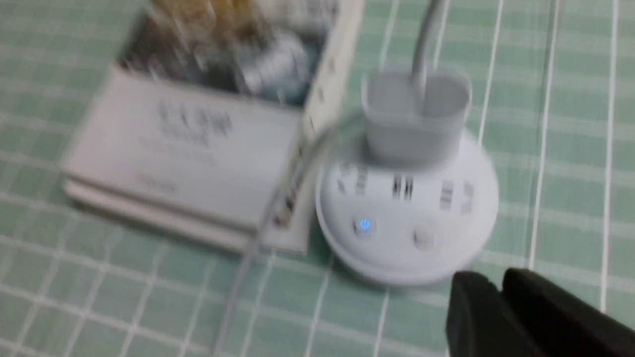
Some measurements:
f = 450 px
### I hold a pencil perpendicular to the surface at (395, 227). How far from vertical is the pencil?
1°

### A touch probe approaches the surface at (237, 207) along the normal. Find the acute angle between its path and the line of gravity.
3°

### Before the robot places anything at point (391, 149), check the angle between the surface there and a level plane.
89°

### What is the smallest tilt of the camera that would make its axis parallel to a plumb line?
27°

